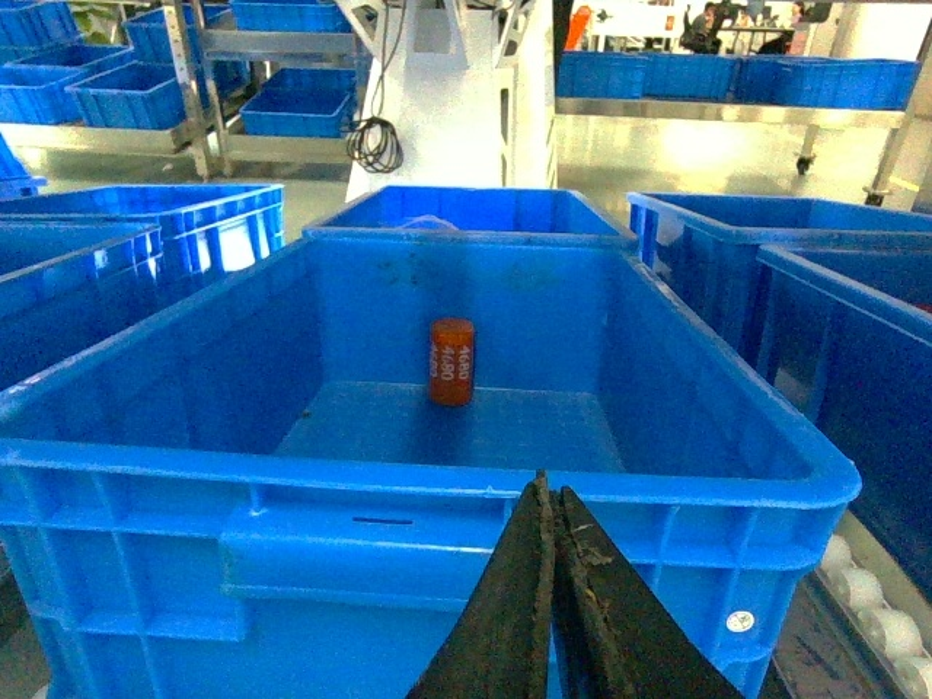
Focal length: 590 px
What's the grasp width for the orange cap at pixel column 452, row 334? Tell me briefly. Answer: I'd put it at 1.6 inches.
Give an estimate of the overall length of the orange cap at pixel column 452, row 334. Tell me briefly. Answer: 3.4 inches end to end.
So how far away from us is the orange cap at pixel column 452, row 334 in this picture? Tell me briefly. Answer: Somewhere near 22.0 inches.
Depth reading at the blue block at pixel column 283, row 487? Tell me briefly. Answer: About 7.7 inches.
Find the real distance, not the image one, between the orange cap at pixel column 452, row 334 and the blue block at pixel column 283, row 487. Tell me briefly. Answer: Roughly 14.7 inches in a straight line.
